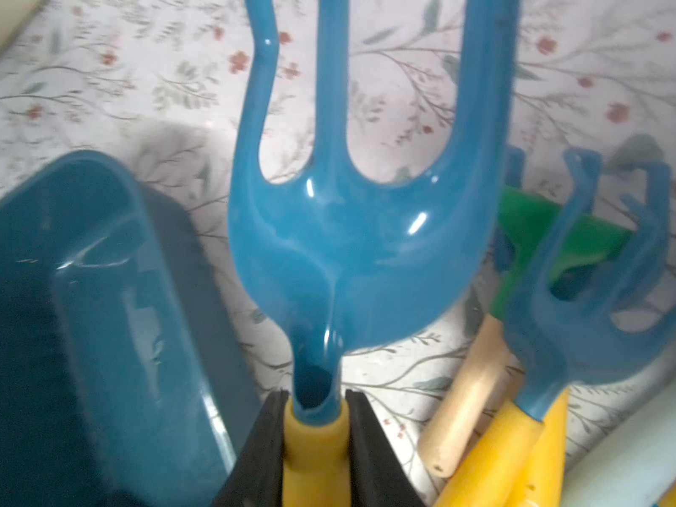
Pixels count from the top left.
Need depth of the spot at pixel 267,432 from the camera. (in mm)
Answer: 73
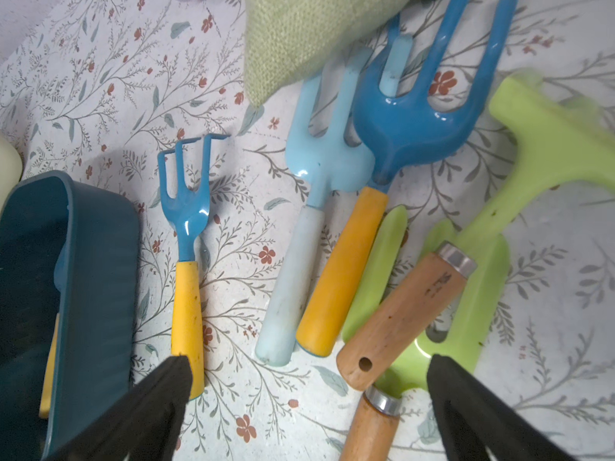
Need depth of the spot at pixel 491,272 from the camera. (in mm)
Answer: 137
